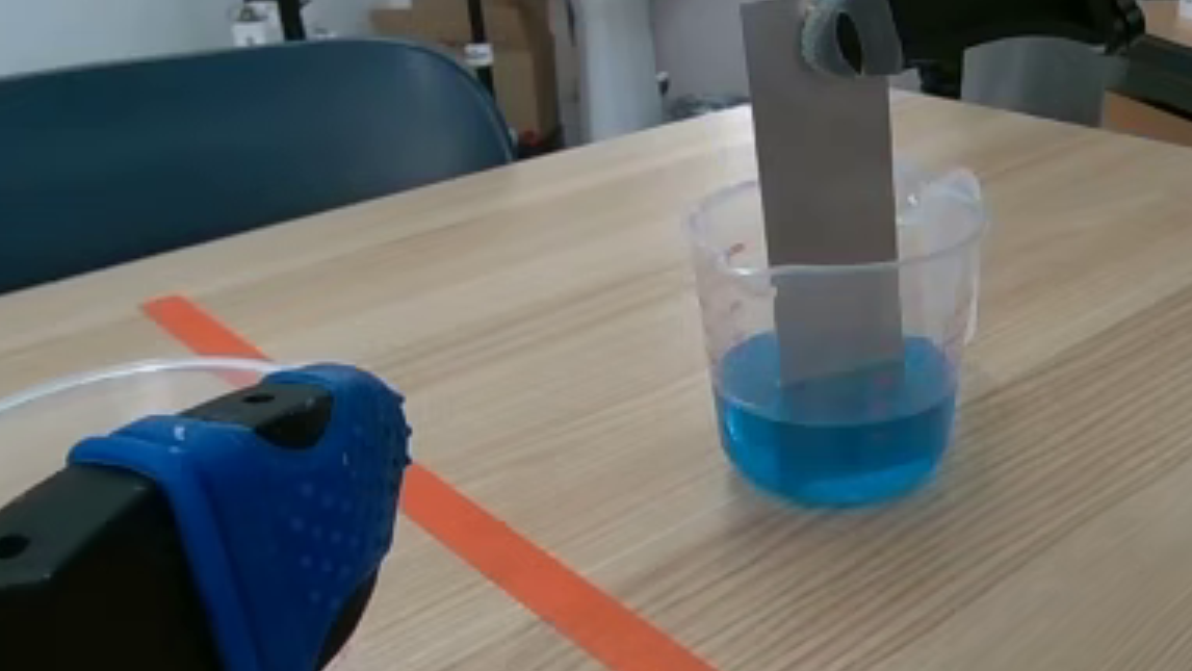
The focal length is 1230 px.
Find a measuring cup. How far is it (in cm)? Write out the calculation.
Position in the image: (834, 419)
Endpoints: (709, 351), (970, 332)
Apparent span = sqrt((970 - 709)**2 + (351 - 332)**2) = 262 px
Real span ~ 8.0 cm
Depth = focal length * real span / apparent span = 1230 * 8.0 / 262 = 37.6 cm
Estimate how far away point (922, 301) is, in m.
0.353
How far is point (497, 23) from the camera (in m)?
2.568
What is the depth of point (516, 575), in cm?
36.0
